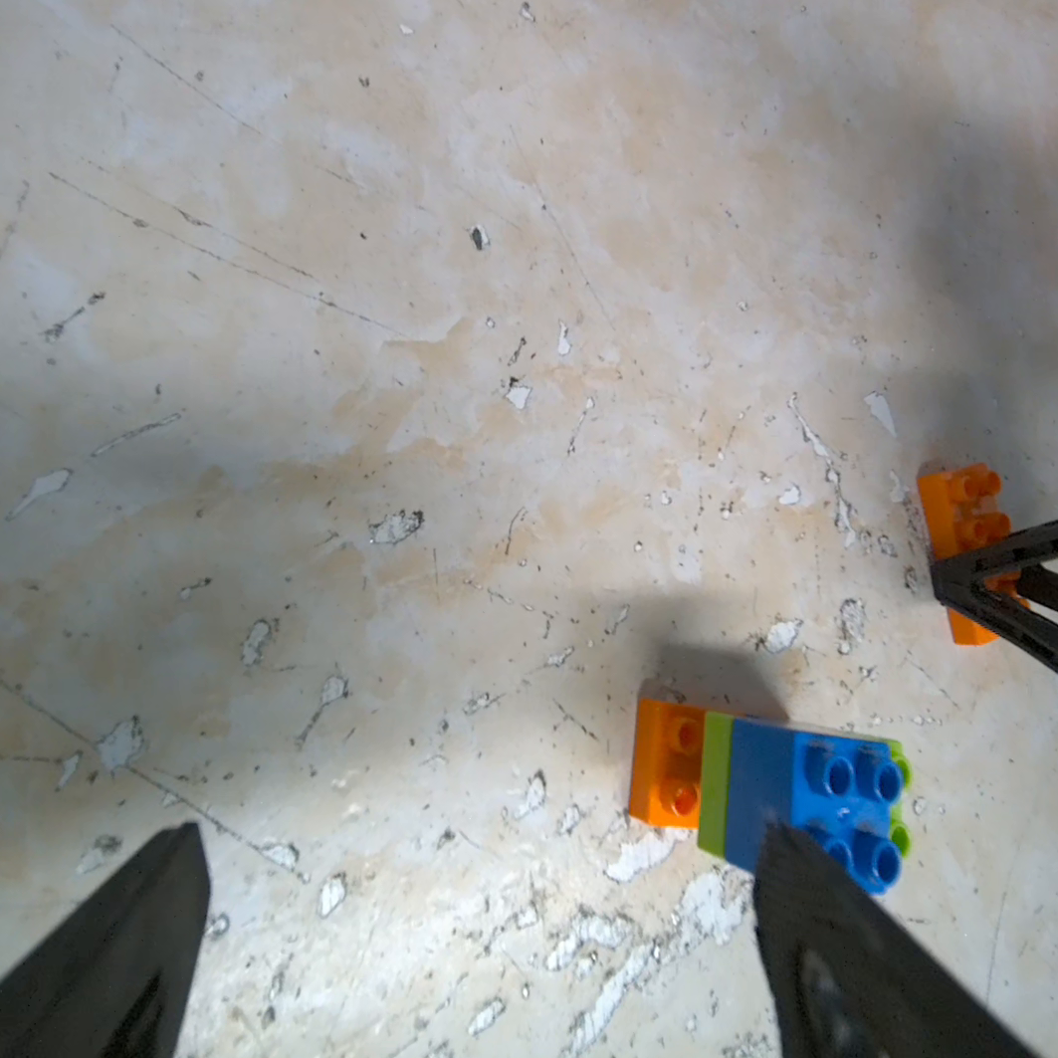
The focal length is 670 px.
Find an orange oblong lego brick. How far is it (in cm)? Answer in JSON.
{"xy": [666, 763], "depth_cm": 19.1}
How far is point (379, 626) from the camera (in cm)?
17.3
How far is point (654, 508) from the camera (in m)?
0.214
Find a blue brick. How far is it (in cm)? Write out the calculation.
Pixel: (812, 780)
Edge pixels: (729, 791), (898, 821)
Size in pixels = √((898 − 729)² + (821 − 791)²) = 172 px
Real size ≈ 3.9 cm
Distance = focal length × real size ÷ size in pixels = 670 × 3.9 ÷ 172 = 15.2 cm
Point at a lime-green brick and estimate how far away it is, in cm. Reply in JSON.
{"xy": [713, 825], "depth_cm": 16.6}
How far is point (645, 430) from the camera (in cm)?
21.7
